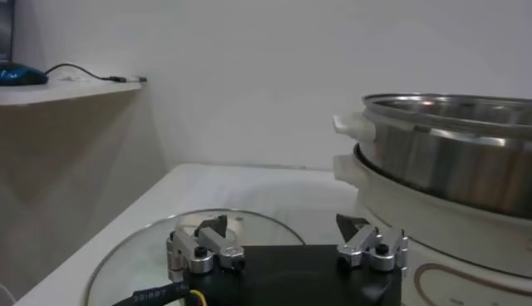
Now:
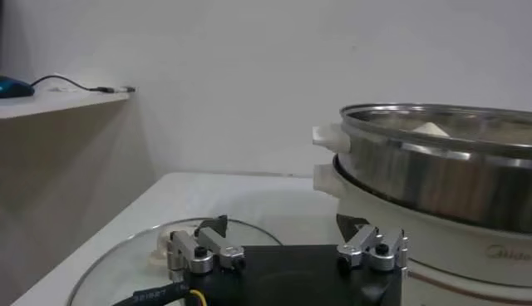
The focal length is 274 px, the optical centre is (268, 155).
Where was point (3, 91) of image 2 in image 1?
[17, 78]
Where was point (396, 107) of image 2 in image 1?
[420, 98]
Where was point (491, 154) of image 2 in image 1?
[531, 139]
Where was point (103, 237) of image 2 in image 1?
[118, 226]
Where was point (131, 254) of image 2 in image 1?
[147, 243]
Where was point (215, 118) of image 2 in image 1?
[227, 109]
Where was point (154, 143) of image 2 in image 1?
[165, 134]
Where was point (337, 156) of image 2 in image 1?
[358, 147]
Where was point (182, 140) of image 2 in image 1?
[193, 131]
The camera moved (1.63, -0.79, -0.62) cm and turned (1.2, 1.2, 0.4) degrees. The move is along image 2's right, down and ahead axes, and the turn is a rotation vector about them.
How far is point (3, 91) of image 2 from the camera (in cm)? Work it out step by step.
Same point in image 1: (17, 78)
Lens distortion: small
Without the rotation = (17, 78) rotated by (-1.2, -1.2, -0.4) degrees = (7, 84)
Disparity in y = 84 - 91 = -7 px, too small to triangulate
Depth ≈ 48.2 cm
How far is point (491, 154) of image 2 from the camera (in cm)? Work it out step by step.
Same point in image 1: (531, 139)
Lens distortion: small
Without the rotation = (531, 139) rotated by (-1.2, -1.2, -0.4) degrees = (520, 143)
Disparity in x = 520 - 491 = 29 px
Pixels from centre = 520 - 268 = 252 px
Depth = (focal length × move right - pixels from centre × move ahead) / disparity = (274 × 1.63 - 252 × (-0.62)) / 29 = (446.62 - (-156.24)) / 29 = 602.86 / 29 = 20.8 cm
